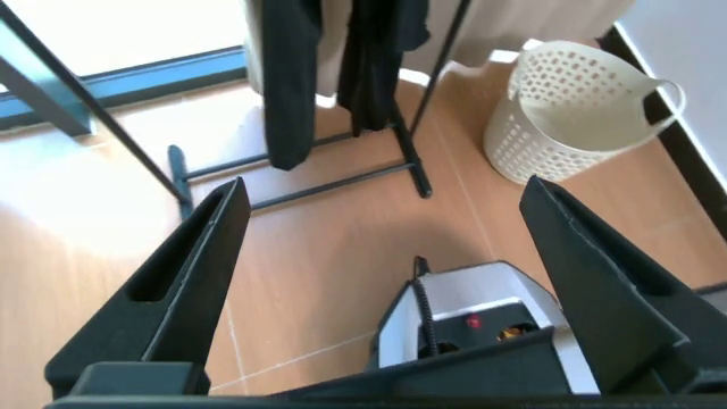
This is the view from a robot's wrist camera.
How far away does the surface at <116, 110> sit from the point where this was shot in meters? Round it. Roughly 1.3 metres.
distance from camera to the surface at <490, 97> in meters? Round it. Roughly 1.4 metres.
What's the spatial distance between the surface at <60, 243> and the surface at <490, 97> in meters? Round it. Roughly 1.6 metres.
